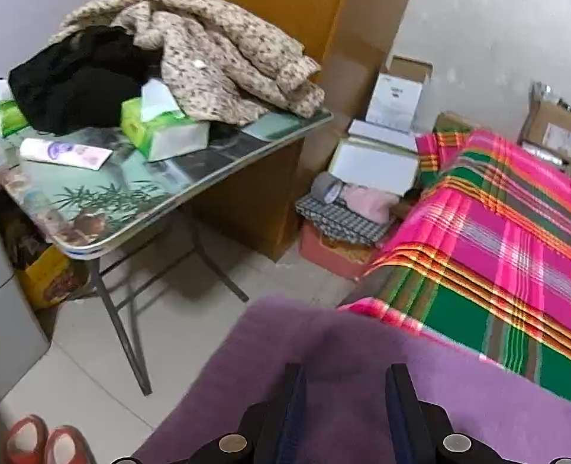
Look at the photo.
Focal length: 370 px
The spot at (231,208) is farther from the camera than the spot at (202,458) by 43 in.
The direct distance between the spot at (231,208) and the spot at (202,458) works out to 44 in.
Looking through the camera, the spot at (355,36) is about 34 in away.
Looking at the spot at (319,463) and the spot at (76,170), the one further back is the spot at (76,170).
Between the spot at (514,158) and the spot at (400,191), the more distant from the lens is the spot at (400,191).
